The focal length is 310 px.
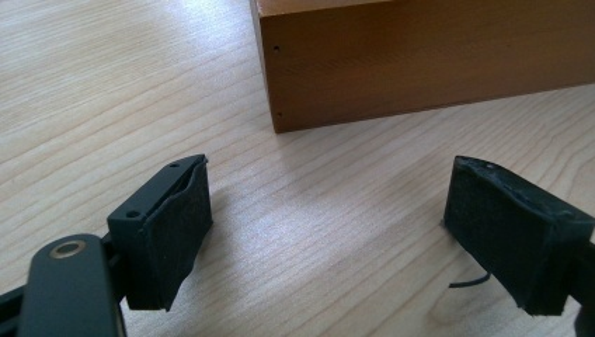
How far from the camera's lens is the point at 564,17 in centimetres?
10.0

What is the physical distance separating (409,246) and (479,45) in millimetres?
71

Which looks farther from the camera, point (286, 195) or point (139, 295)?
point (286, 195)

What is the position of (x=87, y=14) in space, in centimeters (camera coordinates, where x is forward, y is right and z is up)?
(14.8, -10.3, 7.6)

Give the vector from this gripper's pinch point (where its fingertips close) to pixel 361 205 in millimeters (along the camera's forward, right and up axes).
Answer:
(-9, 12, -5)

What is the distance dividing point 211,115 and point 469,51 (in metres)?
0.097

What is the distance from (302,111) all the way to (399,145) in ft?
0.127

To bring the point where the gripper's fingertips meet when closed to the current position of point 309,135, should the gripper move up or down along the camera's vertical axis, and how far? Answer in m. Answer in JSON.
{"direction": "up", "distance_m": 0.020}

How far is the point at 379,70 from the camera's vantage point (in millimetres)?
103

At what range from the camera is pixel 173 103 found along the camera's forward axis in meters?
0.124

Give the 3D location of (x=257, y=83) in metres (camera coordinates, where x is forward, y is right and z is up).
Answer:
(0.128, -0.017, 0.036)

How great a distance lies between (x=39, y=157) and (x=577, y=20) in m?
0.196

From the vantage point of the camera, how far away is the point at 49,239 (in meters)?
0.099

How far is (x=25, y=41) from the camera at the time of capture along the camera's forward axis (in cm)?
14.0

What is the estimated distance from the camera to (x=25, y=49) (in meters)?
0.138

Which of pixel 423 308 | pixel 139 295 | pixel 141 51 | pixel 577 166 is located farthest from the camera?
pixel 141 51

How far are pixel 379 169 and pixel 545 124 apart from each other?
0.230 feet

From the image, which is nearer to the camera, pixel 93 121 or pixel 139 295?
pixel 139 295

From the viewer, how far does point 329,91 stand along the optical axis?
0.106 m

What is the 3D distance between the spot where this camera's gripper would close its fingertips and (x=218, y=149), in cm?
4.2

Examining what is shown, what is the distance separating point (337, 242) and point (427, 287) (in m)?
0.030

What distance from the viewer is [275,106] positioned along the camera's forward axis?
10.7cm

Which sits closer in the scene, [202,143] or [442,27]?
[442,27]

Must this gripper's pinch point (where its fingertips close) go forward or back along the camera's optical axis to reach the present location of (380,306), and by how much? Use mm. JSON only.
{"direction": "back", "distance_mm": 24}

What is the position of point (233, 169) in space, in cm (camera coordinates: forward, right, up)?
(11.0, -2.3, 0.0)

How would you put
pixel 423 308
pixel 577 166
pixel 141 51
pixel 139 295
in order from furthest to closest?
pixel 141 51 > pixel 577 166 > pixel 423 308 > pixel 139 295

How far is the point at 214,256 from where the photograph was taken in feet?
0.317
